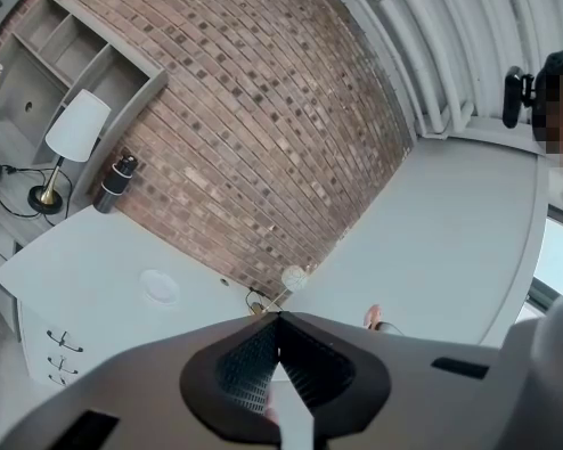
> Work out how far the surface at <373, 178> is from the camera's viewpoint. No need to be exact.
120 cm
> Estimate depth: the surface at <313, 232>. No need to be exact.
113 cm
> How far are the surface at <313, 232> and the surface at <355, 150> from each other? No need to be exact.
61 cm
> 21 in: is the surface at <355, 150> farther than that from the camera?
yes
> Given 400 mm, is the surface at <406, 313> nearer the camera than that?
no
